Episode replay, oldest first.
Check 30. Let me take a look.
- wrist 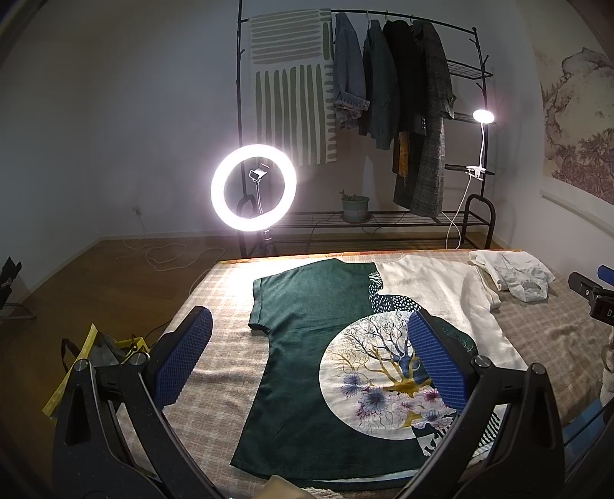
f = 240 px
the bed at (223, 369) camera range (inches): 14
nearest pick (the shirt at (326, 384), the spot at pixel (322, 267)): shirt at (326, 384)
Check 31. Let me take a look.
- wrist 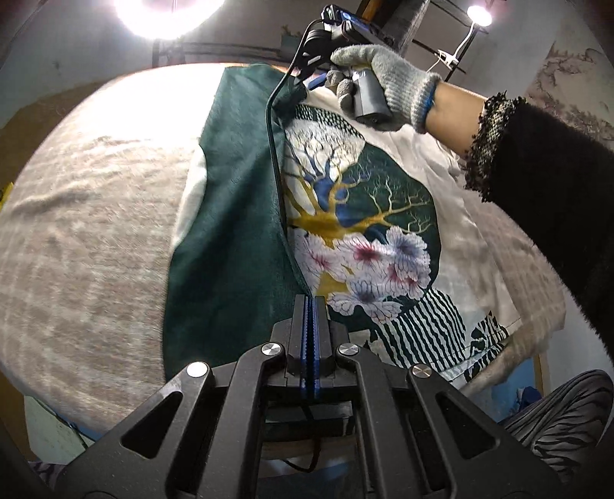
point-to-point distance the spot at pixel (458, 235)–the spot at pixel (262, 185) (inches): 10
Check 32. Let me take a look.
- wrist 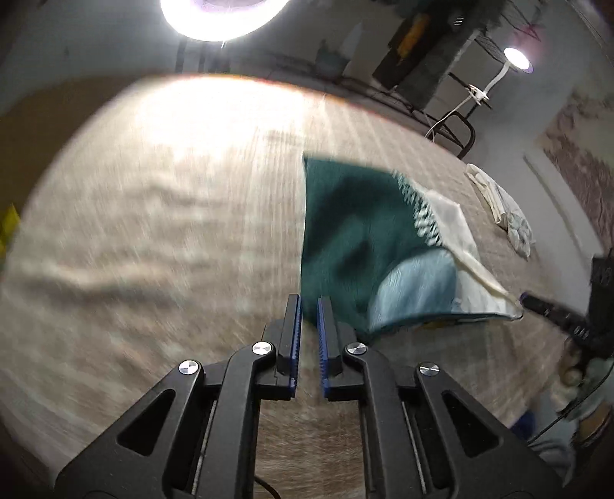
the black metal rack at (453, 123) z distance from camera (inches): 51
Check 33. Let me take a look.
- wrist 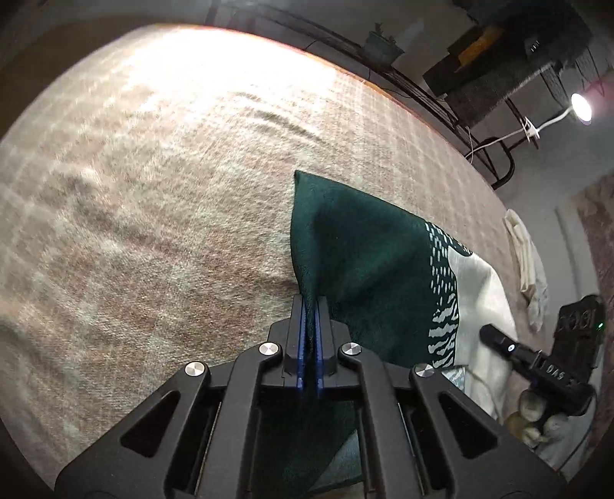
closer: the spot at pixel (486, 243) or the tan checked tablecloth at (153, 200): tan checked tablecloth at (153, 200)
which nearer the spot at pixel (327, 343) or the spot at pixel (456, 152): spot at pixel (327, 343)
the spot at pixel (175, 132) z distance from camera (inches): 6
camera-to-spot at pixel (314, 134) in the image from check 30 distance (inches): 43
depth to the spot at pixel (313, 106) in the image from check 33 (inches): 9
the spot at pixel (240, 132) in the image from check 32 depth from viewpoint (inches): 11
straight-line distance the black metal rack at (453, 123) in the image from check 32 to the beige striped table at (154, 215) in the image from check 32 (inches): 72
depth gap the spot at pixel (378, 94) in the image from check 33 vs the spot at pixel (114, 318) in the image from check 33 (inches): 9
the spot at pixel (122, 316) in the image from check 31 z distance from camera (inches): 5
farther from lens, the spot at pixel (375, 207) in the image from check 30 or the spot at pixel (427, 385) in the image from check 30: spot at pixel (375, 207) in the image from check 30
